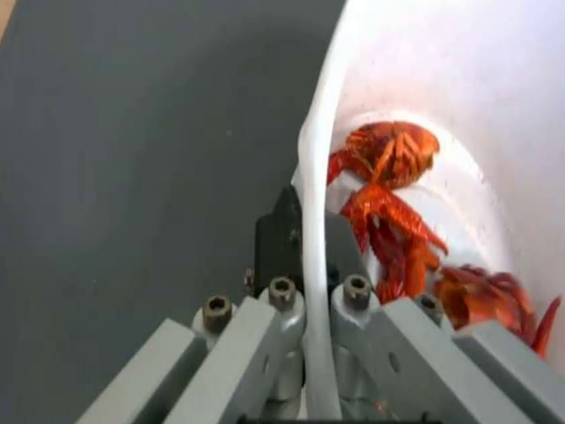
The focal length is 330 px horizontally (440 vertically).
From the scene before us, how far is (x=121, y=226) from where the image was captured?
169 millimetres

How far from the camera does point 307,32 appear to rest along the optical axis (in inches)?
9.81

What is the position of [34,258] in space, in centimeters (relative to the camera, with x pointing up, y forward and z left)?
(-1.7, 15.2, 12.2)

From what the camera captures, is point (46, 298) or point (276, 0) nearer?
point (46, 298)

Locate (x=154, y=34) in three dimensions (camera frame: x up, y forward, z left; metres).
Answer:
(0.086, 0.203, 0.082)

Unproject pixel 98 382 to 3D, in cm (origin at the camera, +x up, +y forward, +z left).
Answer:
(-6.1, 15.0, 8.8)

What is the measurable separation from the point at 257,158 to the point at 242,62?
0.06 m

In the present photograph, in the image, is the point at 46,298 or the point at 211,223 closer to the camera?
the point at 46,298

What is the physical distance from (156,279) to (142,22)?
0.409 feet

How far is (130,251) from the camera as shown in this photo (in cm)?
16.8

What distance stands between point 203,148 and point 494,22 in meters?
0.17

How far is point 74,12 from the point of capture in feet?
0.62

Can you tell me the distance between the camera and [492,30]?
0.18m

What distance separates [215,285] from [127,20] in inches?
5.42

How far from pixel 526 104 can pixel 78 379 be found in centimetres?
26.7

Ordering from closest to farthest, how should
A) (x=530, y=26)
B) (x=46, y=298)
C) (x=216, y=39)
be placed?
(x=46, y=298), (x=530, y=26), (x=216, y=39)

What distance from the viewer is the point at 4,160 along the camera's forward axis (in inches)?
6.19

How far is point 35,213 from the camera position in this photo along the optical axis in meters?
0.16

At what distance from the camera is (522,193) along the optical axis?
0.21 meters

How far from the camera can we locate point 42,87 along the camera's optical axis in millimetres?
172

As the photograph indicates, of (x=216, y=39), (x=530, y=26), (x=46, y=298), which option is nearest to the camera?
(x=46, y=298)

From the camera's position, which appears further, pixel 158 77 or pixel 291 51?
pixel 291 51

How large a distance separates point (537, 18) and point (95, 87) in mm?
246
